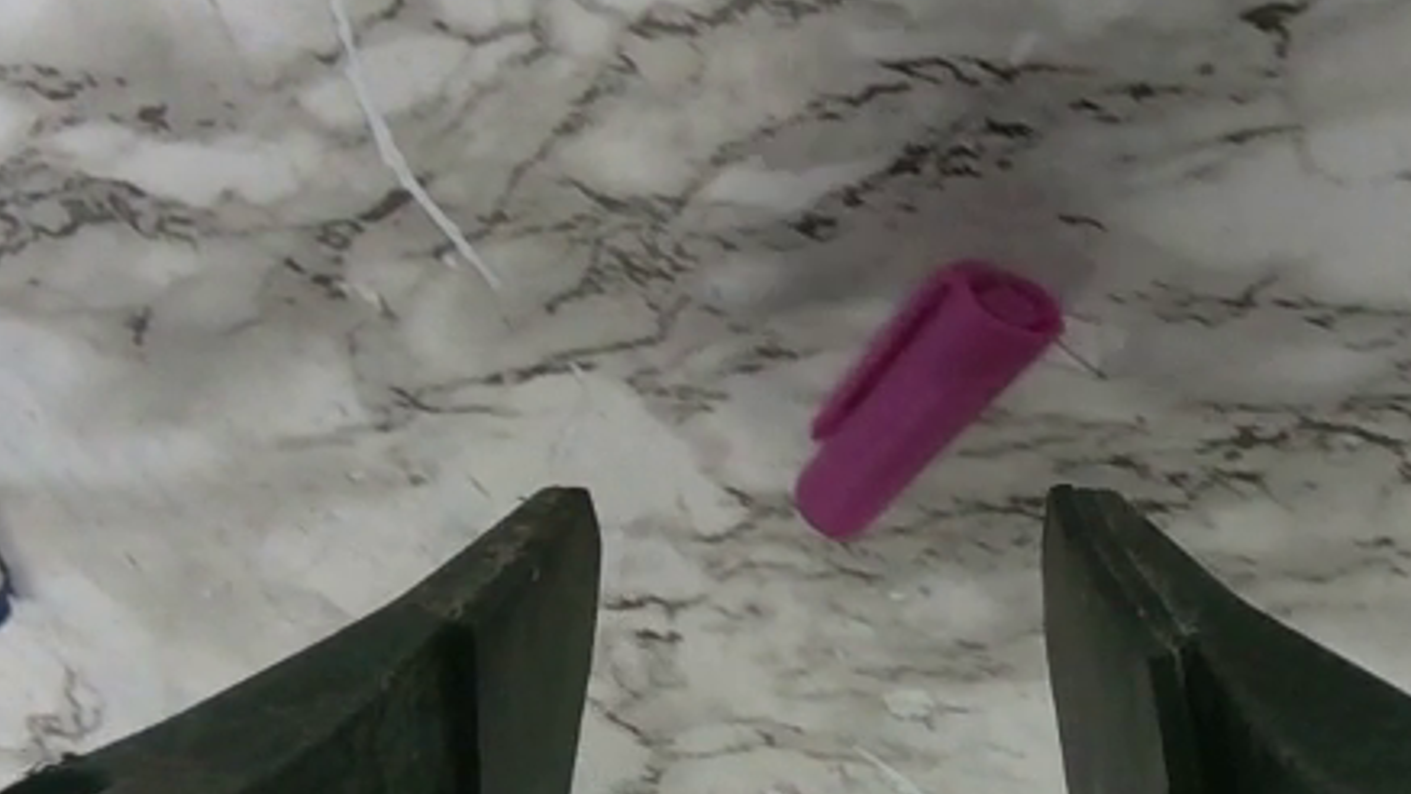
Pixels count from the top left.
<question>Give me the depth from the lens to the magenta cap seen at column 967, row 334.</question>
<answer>Approximately 151 millimetres</answer>
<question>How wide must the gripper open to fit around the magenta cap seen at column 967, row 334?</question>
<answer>Approximately 14 millimetres</answer>
